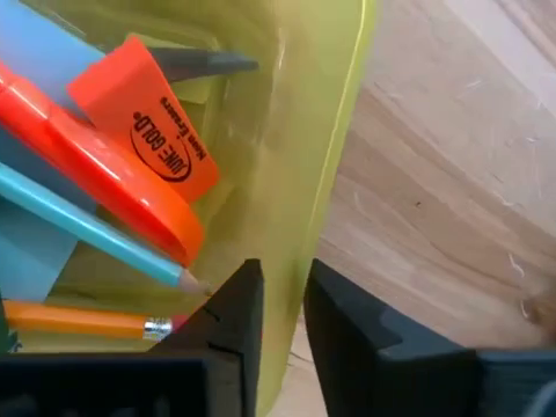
distant one of the spot at pixel x=187, y=331, the spot at pixel x=235, y=165:
spot at pixel x=235, y=165
nearest to cam (the spot at pixel x=426, y=337|the spot at pixel x=510, y=61):
spot at pixel x=426, y=337
the spot at pixel x=484, y=134 depth value (cm):
15
the spot at pixel x=329, y=53 distance from viewpoint (cm):
12
